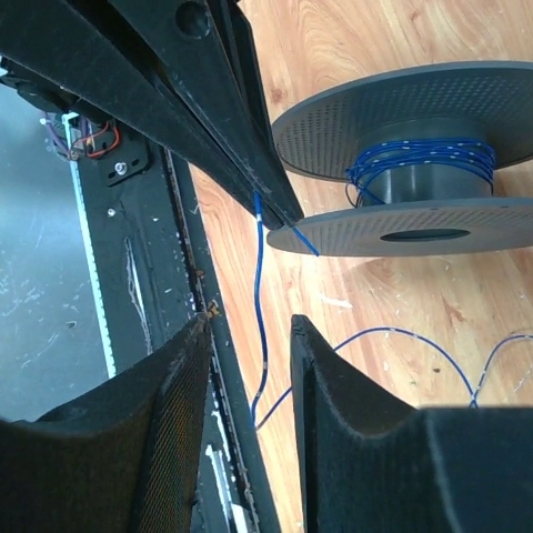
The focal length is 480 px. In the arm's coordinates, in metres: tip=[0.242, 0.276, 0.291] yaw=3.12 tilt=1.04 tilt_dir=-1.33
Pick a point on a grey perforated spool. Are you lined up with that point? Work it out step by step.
Grey perforated spool: at (525, 106)
Where the gripper would land if it went straight down: (400, 323)
Offset right in the image: about 0.091 m
Offset up in the image: about 0.109 m
Image right, in the arm's axes = (cos(yaw), sin(yaw)) = (cos(3.12), sin(3.12)) = (-1.000, 0.022)
Image up, in the arm's axes = (-sin(yaw), cos(yaw)) = (-0.022, -1.000)
Move = offset right * image right + offset up * image up = 0.091 * (-1.000, 0.022) + 0.109 * (-0.022, -1.000) = (-0.093, -0.107) m
Goal = tip + move = (0.242, 0.276) + (-0.093, -0.107) = (0.149, 0.169) m
Length of the move = sqrt((-0.093)^2 + (-0.107)^2) = 0.142 m
Lined up (within 0.02 m)? 0.142 >= 0.02, so no
